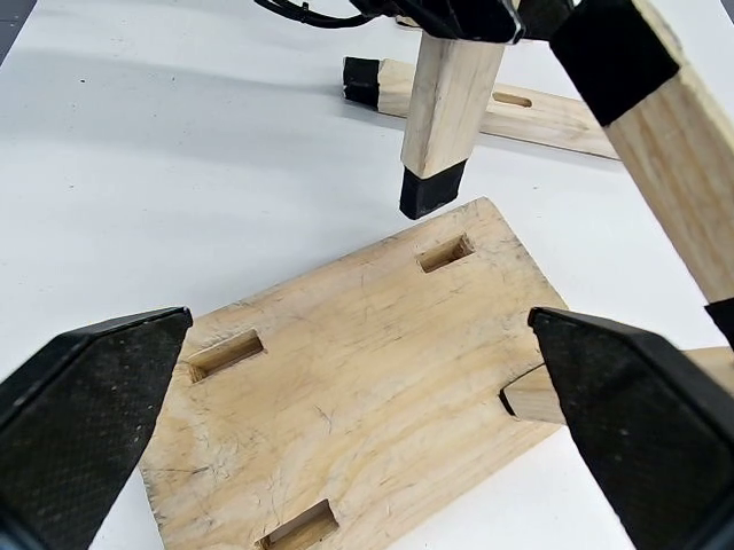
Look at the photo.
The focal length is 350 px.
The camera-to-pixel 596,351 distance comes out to 7.2 cm.
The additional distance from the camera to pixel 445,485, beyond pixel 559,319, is 7.1 cm.
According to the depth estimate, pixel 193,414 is 16.0 cm from the camera.
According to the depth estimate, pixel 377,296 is 18.7 cm from the camera.
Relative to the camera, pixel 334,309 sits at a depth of 18.2 cm.
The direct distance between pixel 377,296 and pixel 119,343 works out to 13.0 cm.
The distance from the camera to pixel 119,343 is 7.1 cm.
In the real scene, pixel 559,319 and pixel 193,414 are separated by 15.4 cm, point to point.
